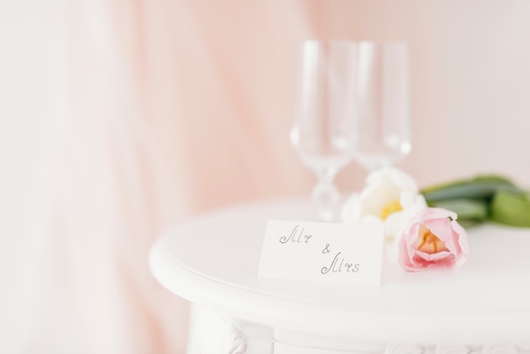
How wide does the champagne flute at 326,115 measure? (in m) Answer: 0.053 m
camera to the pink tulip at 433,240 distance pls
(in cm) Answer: 80.2 cm
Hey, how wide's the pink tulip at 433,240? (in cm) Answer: 5.0 cm
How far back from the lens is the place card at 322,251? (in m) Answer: 0.796 m
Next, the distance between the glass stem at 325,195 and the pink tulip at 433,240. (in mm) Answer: 215 mm
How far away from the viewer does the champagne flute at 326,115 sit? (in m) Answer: 0.986 m
